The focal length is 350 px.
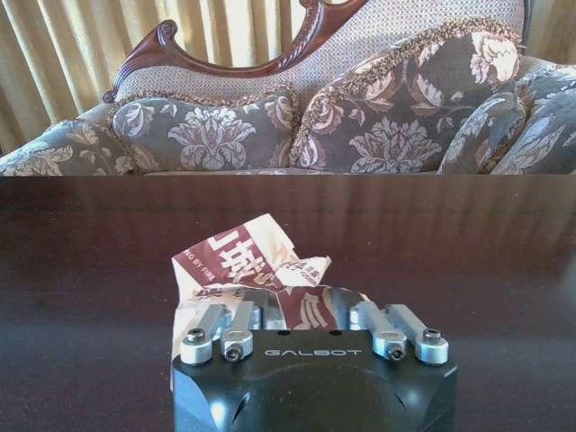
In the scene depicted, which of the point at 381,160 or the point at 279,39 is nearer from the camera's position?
the point at 381,160

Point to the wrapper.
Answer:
(247,265)

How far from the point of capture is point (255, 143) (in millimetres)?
1304

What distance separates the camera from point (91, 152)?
121.9 centimetres

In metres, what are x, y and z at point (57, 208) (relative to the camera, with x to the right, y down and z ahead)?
(-0.228, -0.010, 0.352)

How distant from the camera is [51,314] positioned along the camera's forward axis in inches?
9.20

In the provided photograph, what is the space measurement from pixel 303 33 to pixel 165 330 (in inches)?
56.10

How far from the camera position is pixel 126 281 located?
0.26 meters

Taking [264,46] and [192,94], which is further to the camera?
[264,46]

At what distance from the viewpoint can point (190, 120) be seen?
1.30 meters

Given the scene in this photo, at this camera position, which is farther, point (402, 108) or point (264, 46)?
point (264, 46)

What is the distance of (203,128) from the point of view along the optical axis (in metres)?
1.30

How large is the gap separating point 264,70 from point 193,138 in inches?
16.73

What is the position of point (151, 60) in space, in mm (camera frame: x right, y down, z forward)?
(-543, -647, 1438)

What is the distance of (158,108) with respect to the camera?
1.29 meters

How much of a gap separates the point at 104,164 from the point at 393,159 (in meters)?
1.02

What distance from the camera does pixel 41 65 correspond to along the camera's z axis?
202.6 cm

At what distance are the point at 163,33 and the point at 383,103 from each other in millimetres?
926
